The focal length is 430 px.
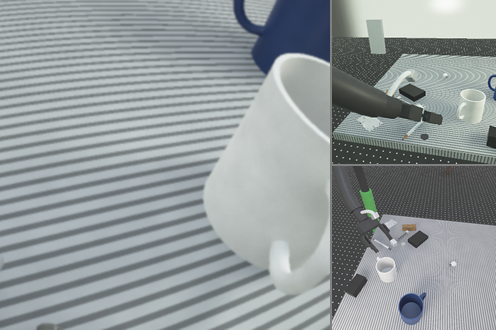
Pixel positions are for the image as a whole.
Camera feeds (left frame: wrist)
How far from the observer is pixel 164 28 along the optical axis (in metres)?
0.367

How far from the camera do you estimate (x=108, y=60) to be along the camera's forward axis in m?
0.306

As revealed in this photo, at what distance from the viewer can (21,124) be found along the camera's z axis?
237 millimetres

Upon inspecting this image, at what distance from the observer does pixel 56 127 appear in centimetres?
24.4

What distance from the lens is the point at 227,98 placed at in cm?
32.1
